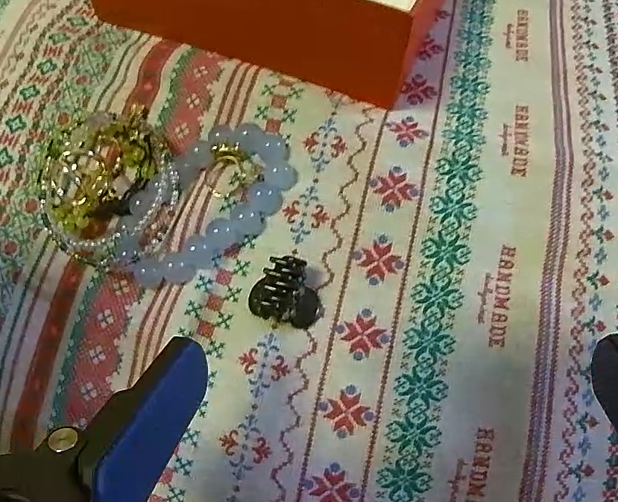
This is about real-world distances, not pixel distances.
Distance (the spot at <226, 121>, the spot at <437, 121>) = 9.0 centimetres
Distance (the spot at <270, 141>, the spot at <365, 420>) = 11.1 centimetres
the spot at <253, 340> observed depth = 16.0 centimetres
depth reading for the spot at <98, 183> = 17.8 centimetres
